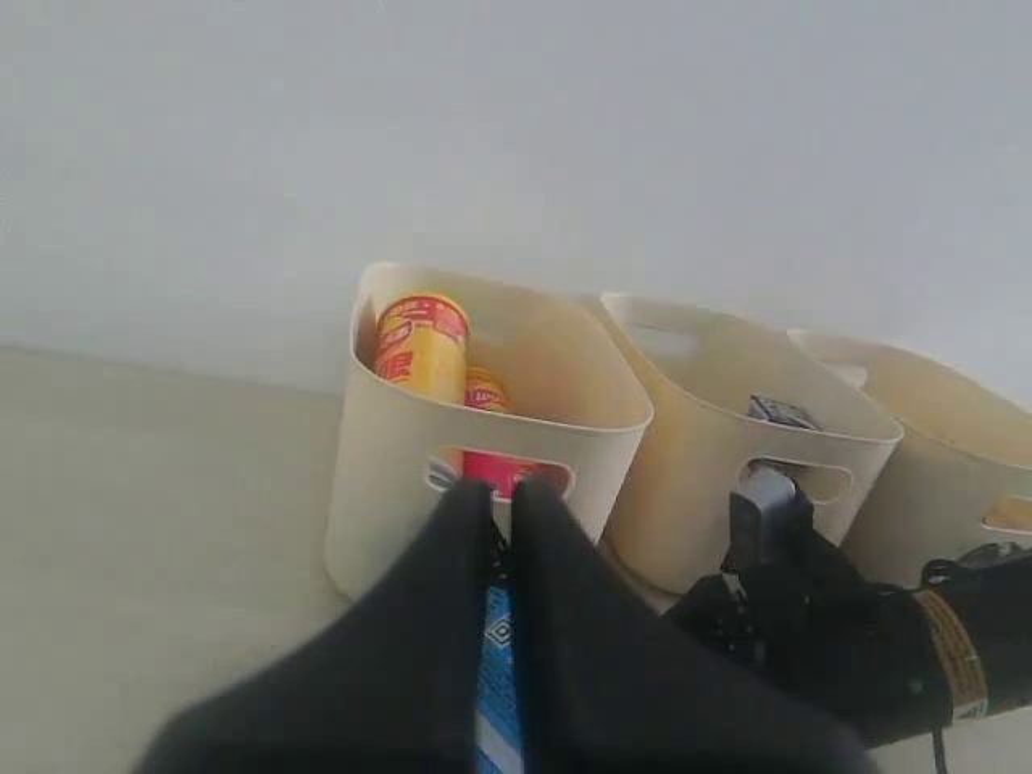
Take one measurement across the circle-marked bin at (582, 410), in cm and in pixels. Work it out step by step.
Real size ≈ 15.9 cm
Opposite edges: (341, 425), (630, 460)
Size in pixels = √((630 - 341)² + (460 - 425)²) = 291 px
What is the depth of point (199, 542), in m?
0.481
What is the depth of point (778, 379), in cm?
67.8
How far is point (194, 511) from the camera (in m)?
0.506
